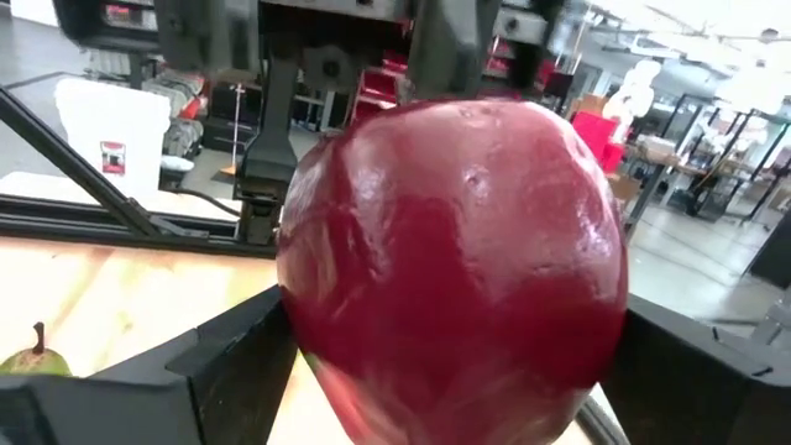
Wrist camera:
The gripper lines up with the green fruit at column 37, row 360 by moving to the left.
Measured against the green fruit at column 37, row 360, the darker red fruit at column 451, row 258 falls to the right in the image.
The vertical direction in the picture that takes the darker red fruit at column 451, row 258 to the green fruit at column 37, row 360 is down.
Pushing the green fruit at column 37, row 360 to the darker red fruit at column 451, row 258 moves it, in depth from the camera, closer
